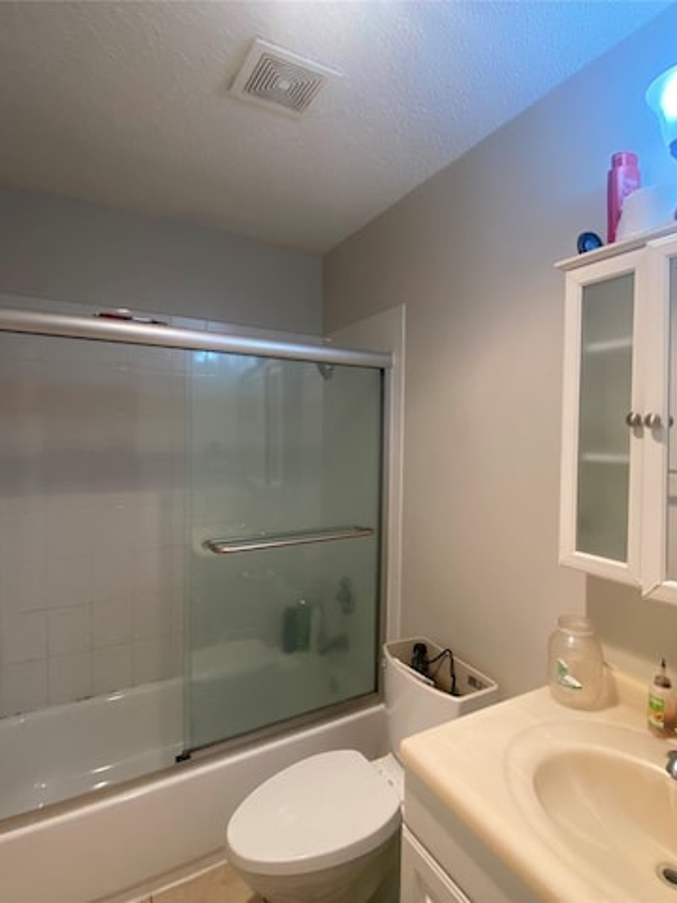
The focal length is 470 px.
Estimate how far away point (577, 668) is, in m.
1.035
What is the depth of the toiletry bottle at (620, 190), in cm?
96.6
